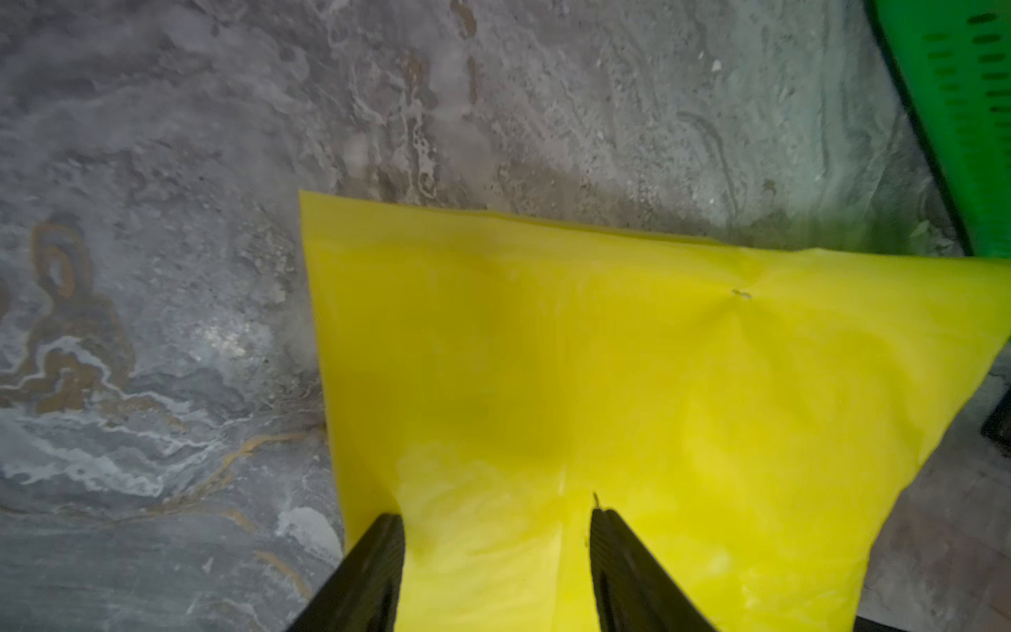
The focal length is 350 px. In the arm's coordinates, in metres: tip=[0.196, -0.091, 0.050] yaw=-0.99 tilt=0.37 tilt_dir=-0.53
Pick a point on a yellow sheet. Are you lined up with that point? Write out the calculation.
Yellow sheet: at (735, 389)
Spot straight below the gripper: (474, 460)
Error right in the image ≈ 0.104 m
Error up in the image ≈ 0.011 m
Image right, in the arm's axes = (cos(yaw), sin(yaw)) = (cos(-0.99), sin(-0.99)) = (0.549, -0.836)
Image up, in the arm's axes = (-sin(yaw), cos(yaw)) = (0.836, 0.549)
Move = error right · image right + error up · image up = 0.104 · (0.549, -0.836) + 0.011 · (0.836, 0.549) = (0.066, -0.081) m
New position = tip + move = (0.196, -0.091) + (0.066, -0.081) = (0.262, -0.172) m
Distance to move = √(0.066² + (-0.081)²) = 0.104 m
Lined up (within 0.02 m)? 0.104 ≥ 0.02, so no
